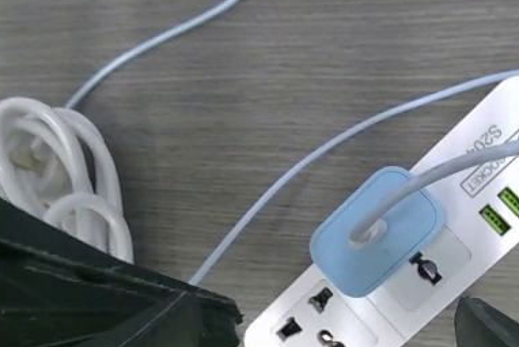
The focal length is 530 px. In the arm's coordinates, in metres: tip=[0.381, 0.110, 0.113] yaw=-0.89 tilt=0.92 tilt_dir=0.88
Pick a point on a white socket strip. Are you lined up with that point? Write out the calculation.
White socket strip: at (374, 325)
Spot straight below the gripper: (344, 300)
Error right in the image ≈ 0.003 m
Error up in the image ≈ -0.014 m
Image right, in the arm's axes = (cos(yaw), sin(yaw)) = (cos(-0.89), sin(-0.89)) = (0.629, -0.777)
Image up, in the arm's axes = (-sin(yaw), cos(yaw)) = (0.777, 0.629)
Move = error right × image right + error up × image up = 0.003 × (0.629, -0.777) + (-0.014) × (0.777, 0.629) = (-0.009, -0.011) m
New position = tip + move = (0.381, 0.110) + (-0.009, -0.011) = (0.372, 0.099) m
Length of the move = √((-0.009)² + (-0.011)²) = 0.014 m
Lined up (within 0.02 m)? 0.014 < 0.02, so yes
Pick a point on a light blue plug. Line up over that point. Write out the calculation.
Light blue plug: at (358, 270)
Spot straight below the gripper: (344, 300)
Error right in the image ≈ 0.005 m
Error up in the image ≈ 0.010 m
Image right, in the arm's axes = (cos(yaw), sin(yaw)) = (cos(-0.89), sin(-0.89)) = (0.629, -0.777)
Image up, in the arm's axes = (-sin(yaw), cos(yaw)) = (0.777, 0.629)
Move = error right × image right + error up × image up = 0.005 × (0.629, -0.777) + 0.010 × (0.777, 0.629) = (0.011, 0.002) m
New position = tip + move = (0.381, 0.110) + (0.011, 0.002) = (0.392, 0.112) m
Length of the move = √(0.011² + 0.002²) = 0.011 m
Lined up before the move (within 0.02 m)? 0.011 < 0.02, so yes
